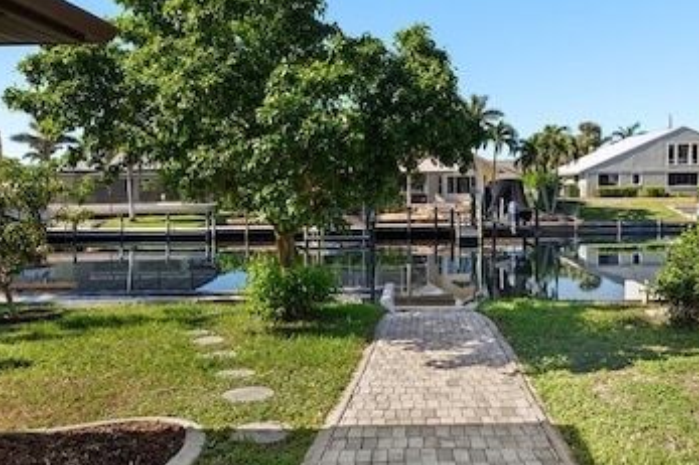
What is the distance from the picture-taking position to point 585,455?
410cm

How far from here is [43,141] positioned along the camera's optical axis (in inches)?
1740

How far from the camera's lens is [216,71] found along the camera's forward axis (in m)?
7.15

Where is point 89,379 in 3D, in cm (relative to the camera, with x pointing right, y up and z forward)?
(-260, -147, 630)

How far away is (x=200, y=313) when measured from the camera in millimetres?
9602

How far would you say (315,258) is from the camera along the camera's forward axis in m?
19.5

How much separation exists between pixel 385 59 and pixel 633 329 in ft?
16.7

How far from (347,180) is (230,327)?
284cm

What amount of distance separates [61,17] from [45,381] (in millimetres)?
4191

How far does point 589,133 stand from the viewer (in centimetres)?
7307

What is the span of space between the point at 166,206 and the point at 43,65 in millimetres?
30785

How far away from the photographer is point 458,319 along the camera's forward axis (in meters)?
9.00

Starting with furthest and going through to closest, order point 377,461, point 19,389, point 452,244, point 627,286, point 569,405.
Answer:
point 452,244, point 627,286, point 19,389, point 569,405, point 377,461

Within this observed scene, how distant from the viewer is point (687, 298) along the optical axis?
25.7 feet

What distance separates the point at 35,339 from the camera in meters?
8.21

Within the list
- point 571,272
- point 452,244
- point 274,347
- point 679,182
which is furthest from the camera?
point 679,182

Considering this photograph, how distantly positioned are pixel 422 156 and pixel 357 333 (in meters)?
2.57

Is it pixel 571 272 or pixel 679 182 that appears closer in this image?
pixel 571 272

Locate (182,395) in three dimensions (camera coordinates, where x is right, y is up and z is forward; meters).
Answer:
(-1.53, -1.50, 5.71)

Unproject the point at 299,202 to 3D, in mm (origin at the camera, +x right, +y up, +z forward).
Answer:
(-598, 396, 7346)

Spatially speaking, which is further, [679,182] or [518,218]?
[679,182]

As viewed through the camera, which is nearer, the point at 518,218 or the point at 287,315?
the point at 287,315

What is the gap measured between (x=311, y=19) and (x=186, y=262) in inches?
455
